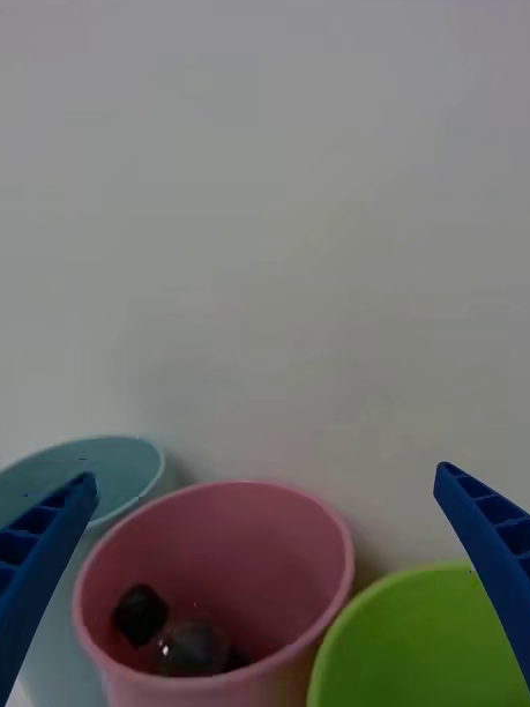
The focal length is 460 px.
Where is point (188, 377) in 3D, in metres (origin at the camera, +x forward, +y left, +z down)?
(0.389, 0.065, 0.020)

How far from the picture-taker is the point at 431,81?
0.215 metres

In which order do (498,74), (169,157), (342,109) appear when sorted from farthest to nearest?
1. (169,157)
2. (342,109)
3. (498,74)

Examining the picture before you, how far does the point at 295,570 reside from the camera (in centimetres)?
33.6

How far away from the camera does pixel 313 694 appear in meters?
0.190

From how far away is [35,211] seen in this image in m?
0.464

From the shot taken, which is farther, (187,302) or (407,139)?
(187,302)

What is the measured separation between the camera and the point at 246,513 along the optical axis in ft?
1.147

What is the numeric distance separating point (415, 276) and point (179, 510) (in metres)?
0.238

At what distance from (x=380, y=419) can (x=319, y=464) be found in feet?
0.218

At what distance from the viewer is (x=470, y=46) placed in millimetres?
203

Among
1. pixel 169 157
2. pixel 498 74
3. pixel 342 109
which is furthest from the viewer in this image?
pixel 169 157

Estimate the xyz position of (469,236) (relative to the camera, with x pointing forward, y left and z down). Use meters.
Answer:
(0.225, -0.102, -0.058)

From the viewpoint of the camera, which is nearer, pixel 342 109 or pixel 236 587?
pixel 342 109

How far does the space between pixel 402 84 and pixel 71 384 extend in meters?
0.453

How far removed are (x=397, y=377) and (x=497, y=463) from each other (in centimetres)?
7.1

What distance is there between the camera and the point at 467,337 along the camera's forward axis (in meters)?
0.240

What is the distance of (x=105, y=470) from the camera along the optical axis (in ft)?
1.491

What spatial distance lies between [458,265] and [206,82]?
0.200 meters

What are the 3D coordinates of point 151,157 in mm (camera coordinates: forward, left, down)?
(340, 85, -148)

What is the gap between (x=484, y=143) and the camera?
209 mm

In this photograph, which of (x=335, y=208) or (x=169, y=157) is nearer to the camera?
(x=335, y=208)
